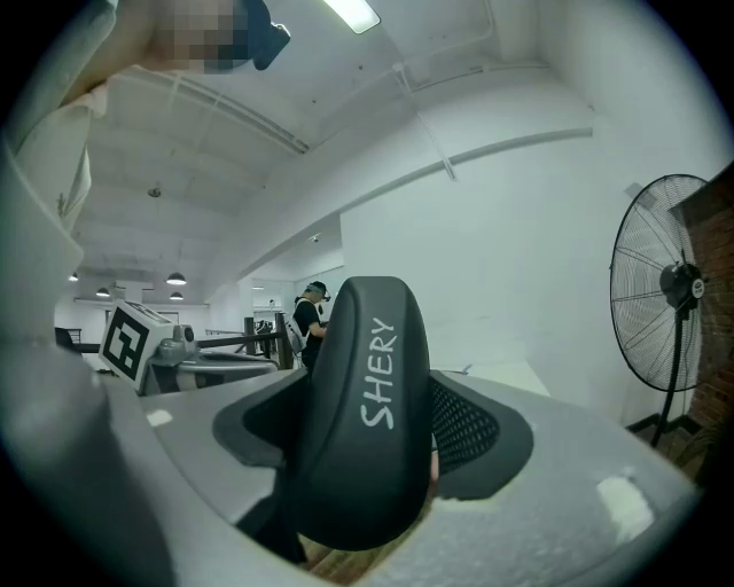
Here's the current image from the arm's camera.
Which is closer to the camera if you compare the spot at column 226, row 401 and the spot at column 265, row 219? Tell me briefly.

Looks like the spot at column 226, row 401.

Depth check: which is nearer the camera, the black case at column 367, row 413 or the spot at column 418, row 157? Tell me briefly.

The black case at column 367, row 413, it seems.

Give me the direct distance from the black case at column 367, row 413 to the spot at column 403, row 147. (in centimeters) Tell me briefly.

161.1 cm

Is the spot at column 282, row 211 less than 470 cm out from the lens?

Yes.

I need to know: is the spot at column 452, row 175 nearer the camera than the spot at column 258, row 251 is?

Yes.

